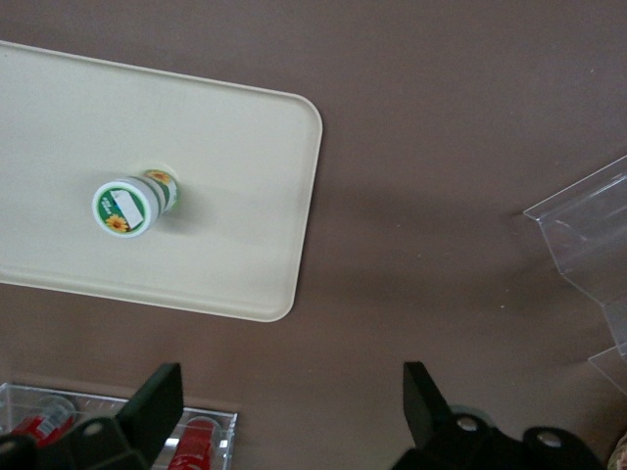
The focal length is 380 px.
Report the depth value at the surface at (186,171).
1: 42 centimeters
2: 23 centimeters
1
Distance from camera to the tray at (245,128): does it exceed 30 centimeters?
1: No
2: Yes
2
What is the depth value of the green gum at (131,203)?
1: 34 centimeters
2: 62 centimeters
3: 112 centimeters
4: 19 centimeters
1
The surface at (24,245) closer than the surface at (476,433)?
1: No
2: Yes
1
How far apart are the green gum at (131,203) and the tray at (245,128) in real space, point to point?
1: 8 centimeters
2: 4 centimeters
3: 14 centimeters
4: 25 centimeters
3
